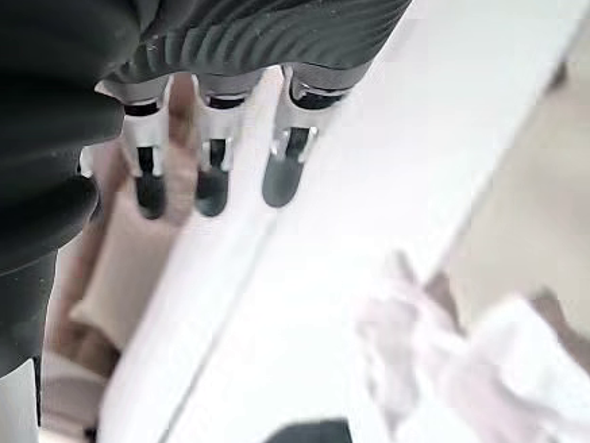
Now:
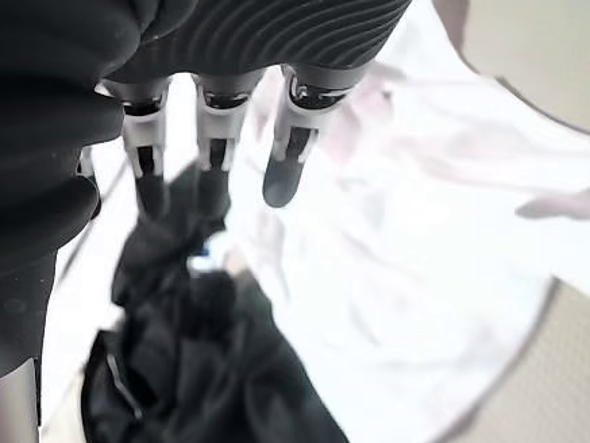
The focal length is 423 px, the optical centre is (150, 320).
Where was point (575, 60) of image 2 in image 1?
out of view
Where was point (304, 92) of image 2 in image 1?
on the gripper
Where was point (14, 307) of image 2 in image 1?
on the gripper
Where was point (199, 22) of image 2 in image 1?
on the gripper
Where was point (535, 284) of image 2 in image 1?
out of view
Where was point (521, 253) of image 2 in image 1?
out of view
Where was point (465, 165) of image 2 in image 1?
out of view
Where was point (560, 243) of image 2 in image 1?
out of view
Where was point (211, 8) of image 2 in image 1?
on the gripper
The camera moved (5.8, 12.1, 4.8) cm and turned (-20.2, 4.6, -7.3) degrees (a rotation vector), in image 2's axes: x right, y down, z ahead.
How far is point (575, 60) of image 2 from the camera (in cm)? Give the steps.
In image 1: out of view, so can't triangulate
Depth ≈ 19.8 cm
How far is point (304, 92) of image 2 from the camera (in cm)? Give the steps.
In image 1: it moves with the camera, so can't triangulate
Depth ≈ 11.6 cm
